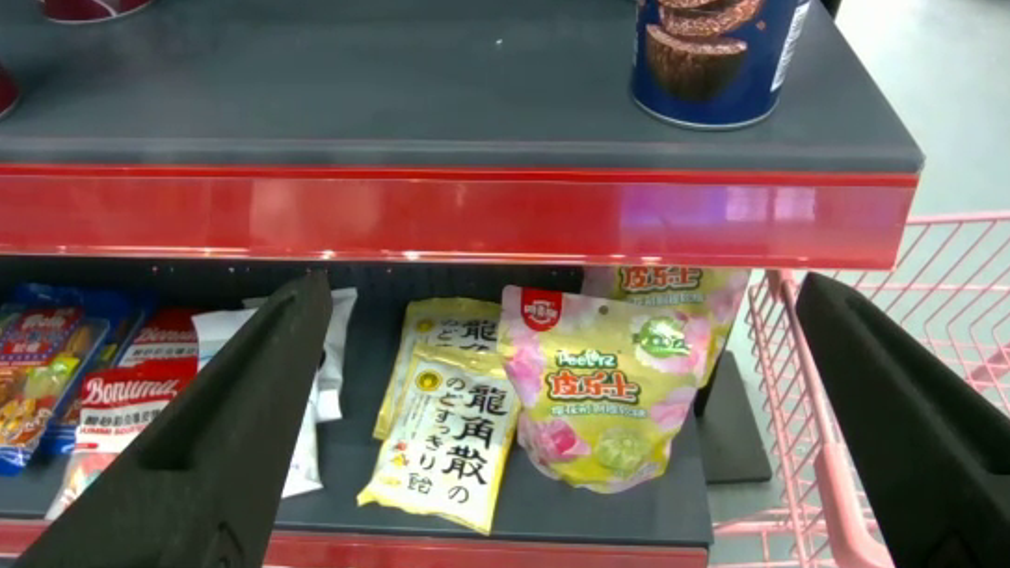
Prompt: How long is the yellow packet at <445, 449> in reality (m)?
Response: 0.18 m

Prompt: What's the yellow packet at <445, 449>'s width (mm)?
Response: 119 mm

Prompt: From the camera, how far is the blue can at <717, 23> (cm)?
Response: 23 cm

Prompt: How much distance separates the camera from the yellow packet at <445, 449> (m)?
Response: 0.59 m

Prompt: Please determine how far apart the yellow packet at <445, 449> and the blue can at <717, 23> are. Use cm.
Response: 46 cm

